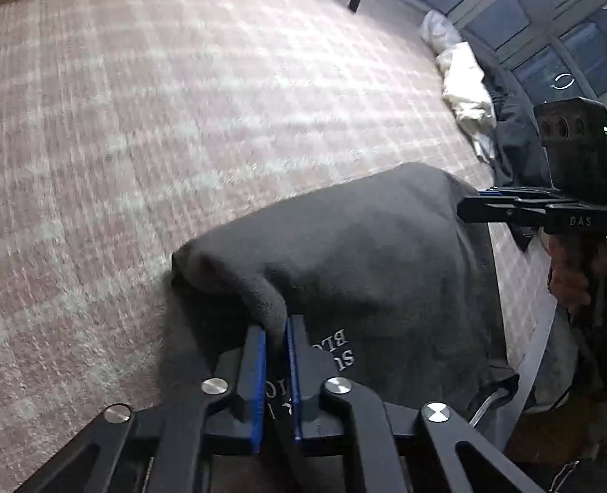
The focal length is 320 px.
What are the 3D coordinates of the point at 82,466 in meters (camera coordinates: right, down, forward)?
(-0.043, 0.045, 0.040)

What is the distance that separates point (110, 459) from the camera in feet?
0.138

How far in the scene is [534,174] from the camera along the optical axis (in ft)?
1.255

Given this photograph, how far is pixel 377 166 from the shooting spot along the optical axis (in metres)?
0.282

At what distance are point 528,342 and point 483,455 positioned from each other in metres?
0.386

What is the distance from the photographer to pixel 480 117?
38.7 centimetres

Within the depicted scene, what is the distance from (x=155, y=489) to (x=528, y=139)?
21.70 inches

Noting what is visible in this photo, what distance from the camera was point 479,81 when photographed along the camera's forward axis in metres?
0.389

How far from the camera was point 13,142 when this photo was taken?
0.122 meters

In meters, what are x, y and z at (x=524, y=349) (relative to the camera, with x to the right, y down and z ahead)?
(0.282, 0.130, 0.314)

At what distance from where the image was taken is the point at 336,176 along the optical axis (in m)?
0.247

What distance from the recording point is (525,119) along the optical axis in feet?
1.273

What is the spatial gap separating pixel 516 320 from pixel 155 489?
15.94 inches

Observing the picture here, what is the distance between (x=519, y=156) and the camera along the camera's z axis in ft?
1.267

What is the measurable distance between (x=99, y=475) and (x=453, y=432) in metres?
0.072

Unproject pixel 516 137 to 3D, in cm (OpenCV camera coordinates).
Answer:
(33.2, -16.2, 38.6)
